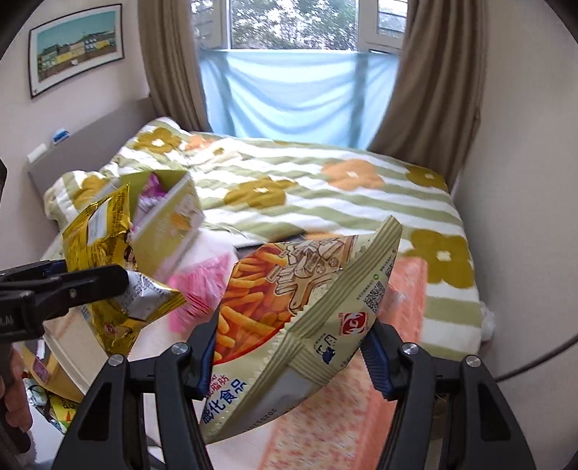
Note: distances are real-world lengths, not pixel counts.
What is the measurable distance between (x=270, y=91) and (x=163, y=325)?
1528 millimetres

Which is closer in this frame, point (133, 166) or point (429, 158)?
point (133, 166)

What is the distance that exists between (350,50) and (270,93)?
0.614 m

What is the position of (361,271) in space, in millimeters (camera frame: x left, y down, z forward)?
(-27, 13, 82)

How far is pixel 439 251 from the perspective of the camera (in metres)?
0.634

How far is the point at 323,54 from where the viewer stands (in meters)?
1.091

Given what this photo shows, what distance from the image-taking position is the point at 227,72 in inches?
51.20

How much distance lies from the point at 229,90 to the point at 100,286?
1728mm

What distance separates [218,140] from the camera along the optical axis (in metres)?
1.302

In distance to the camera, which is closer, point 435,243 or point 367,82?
point 435,243

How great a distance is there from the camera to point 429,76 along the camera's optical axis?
82.7 cm

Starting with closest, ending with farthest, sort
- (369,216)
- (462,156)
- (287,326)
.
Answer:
(287,326) < (369,216) < (462,156)

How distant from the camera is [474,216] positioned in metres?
0.837

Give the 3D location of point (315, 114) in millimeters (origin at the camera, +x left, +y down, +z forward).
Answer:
(-171, -801, 1380)

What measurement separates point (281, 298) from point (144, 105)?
1895mm

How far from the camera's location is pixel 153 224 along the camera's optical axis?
31.6cm

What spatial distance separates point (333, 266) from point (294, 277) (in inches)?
0.65

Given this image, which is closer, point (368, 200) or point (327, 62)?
point (368, 200)

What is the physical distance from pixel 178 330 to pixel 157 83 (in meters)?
1.790

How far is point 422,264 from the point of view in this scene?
36.0cm

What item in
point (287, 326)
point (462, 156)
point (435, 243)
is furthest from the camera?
point (462, 156)

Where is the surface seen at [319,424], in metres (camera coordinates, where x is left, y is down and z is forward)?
(-0.036, 0.234, 0.212)

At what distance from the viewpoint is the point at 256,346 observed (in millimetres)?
76
